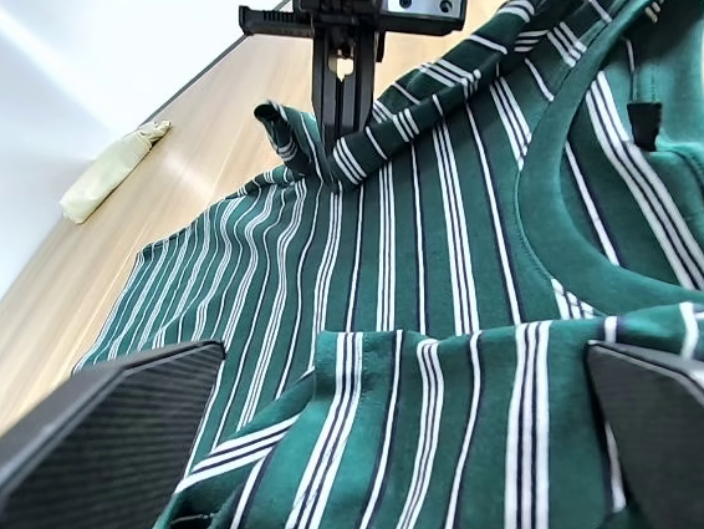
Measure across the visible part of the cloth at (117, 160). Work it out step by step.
Actual size ~ 21.1 cm
Edge pixels: (65, 216), (154, 122)
Size in the image = sqrt((154 - 65)**2 + (216 - 122)**2) = 129 px
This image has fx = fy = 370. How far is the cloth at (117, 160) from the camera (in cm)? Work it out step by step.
Distance = focal length * actual size / size in the image = 370 * 21.1 / 129 = 60.5 cm
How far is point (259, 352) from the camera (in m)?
0.21
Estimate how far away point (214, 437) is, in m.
0.19
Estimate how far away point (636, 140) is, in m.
0.14
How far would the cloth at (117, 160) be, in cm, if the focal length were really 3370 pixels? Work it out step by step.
Distance = focal length * actual size / size in the image = 3370 * 21.1 / 129 = 551.2 cm
